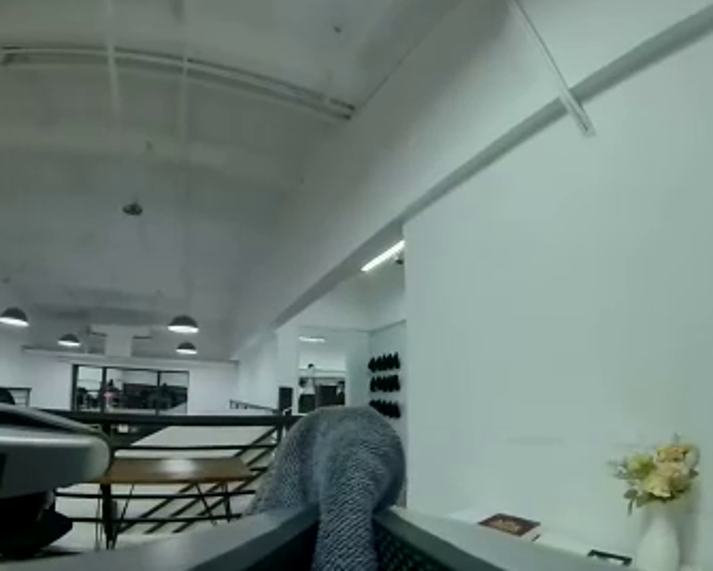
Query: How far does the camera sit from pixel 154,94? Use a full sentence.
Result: Measured from the camera, pixel 154,94 is 2.27 m away.
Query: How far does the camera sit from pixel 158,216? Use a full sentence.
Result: Measured from the camera, pixel 158,216 is 3.75 m away.
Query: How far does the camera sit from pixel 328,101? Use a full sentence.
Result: Measured from the camera, pixel 328,101 is 2.37 m away.
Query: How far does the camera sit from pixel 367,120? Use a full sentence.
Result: Measured from the camera, pixel 367,120 is 2.26 m away.
